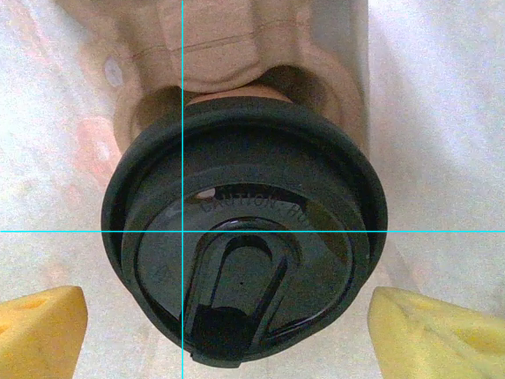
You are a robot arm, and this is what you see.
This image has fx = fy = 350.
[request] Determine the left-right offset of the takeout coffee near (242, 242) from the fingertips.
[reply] Right by 0.4 cm
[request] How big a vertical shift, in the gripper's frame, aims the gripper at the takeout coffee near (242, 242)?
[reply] Up by 1.8 cm
